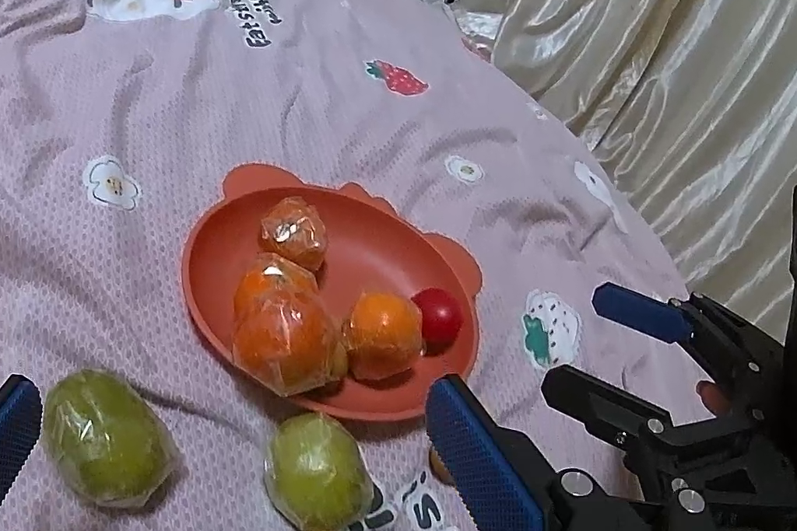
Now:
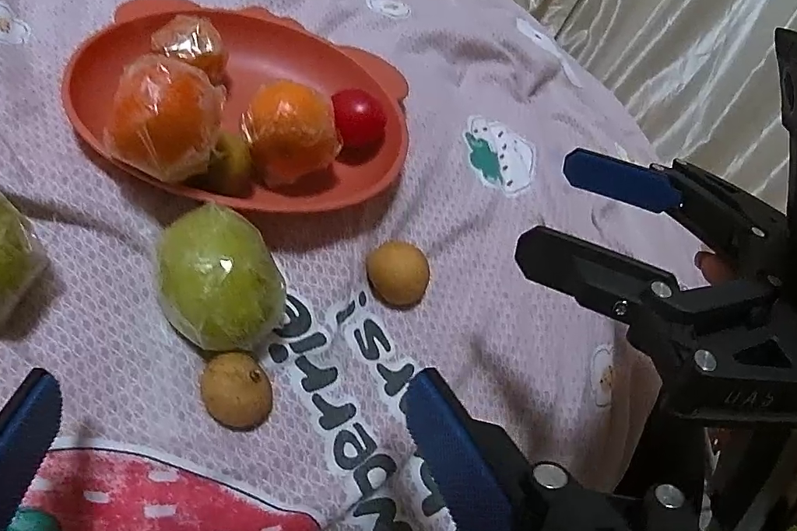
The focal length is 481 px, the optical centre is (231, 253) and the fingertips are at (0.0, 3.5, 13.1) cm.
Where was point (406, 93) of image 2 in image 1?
[480, 285]
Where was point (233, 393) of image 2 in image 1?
out of view
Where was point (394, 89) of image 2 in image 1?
[471, 285]
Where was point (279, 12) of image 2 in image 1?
[370, 184]
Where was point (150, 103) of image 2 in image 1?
[283, 341]
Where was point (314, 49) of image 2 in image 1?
[402, 236]
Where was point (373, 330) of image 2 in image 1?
[428, 503]
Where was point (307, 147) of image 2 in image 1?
[399, 359]
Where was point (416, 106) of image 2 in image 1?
[485, 291]
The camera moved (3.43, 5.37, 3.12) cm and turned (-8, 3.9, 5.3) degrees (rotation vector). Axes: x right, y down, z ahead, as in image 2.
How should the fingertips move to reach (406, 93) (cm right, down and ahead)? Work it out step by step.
In image 1: (480, 285)
Lens distortion: too large to triangulate
Estimated depth ~ 22.5 cm
Right of the camera ~ 9.0 cm
Down from the camera ~ -8.2 cm
Offset = (right, down, depth) - fingertips = (9.0, -8.2, 22.5) - (0.0, 3.5, 13.1) = (9.0, -11.7, 9.4) cm
Between the fingers? no
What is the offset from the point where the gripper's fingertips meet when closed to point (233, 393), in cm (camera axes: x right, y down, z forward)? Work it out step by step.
In image 1: out of view, so can't triangulate
Estimated depth ~ 14.3 cm
Right of the camera = (x - centre x) * depth / focal length = (233 - 231) * 14.3 / 481 = 0.1 cm
Down from the camera = (y - centre y) * depth / focal length = (393 - 253) * 14.3 / 481 = 4.2 cm
Offset = (right, down, depth) - fingertips = (0.1, 4.2, 14.3) - (0.0, 3.5, 13.1) = (0.1, 0.7, 1.2) cm
Between the fingers? maybe
